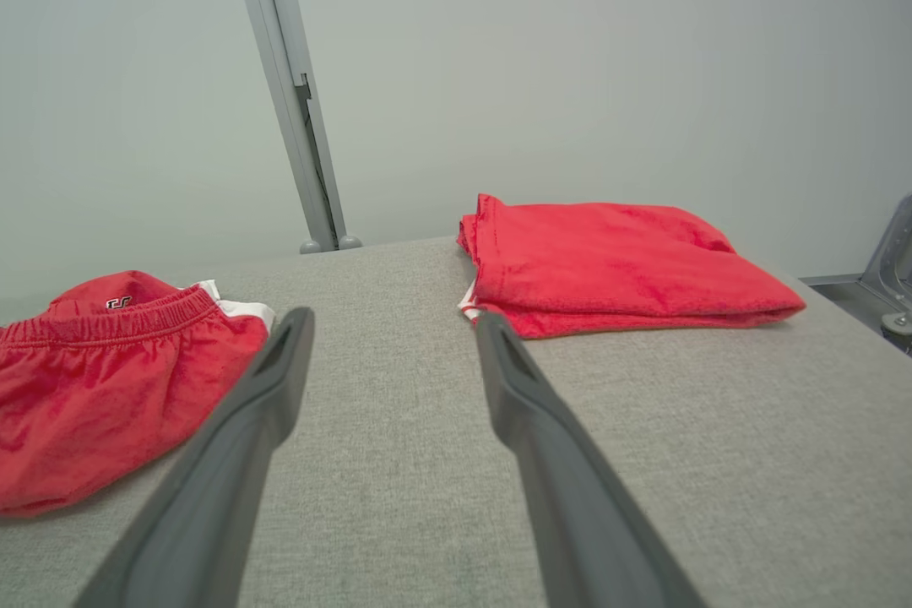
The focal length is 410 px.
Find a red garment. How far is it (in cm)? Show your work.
Pixel: (591, 267)
Edges: (474, 263), (784, 285)
Size in the image = sqrt((784 - 474)**2 + (285 - 263)**2) = 311 px
Real size ~ 19.7 cm
Depth = focal length * real size / size in the image = 410 * 19.7 / 311 = 26.0 cm
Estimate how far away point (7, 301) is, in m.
0.438
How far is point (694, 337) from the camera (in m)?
0.253
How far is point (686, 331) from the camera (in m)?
0.259
